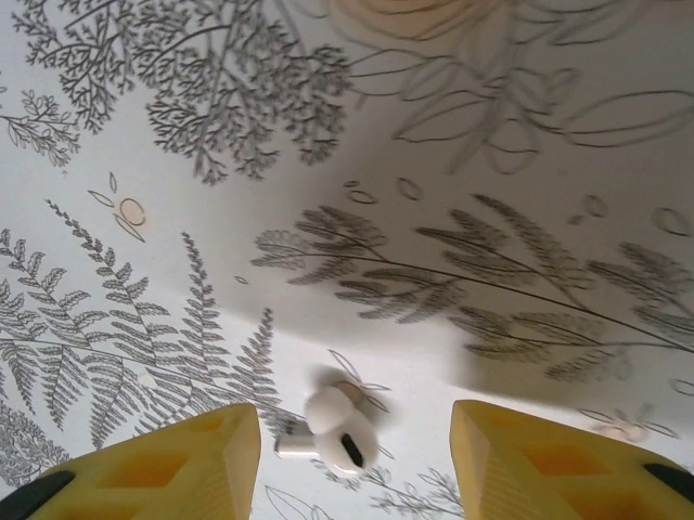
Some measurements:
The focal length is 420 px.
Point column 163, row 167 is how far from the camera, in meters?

~0.101 meters

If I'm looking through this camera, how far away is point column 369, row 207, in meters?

~0.090 meters

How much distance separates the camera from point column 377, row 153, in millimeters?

~85 millimeters

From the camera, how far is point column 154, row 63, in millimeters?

~91 millimeters

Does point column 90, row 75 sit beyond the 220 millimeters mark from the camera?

no

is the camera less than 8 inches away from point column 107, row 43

yes

